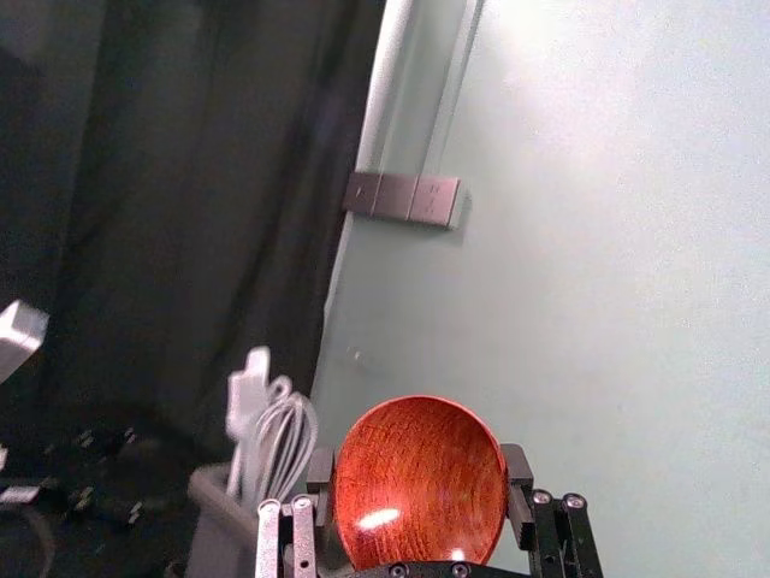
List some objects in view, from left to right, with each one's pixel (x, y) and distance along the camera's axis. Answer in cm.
1. black curtain: [49, 48], 68.1 cm
2. black curtain: [221, 137], 87.0 cm
3. gray bin: [224, 542], 34.5 cm
4. white coiled cable: [274, 446], 36.4 cm
5. wall socket panel: [430, 200], 89.9 cm

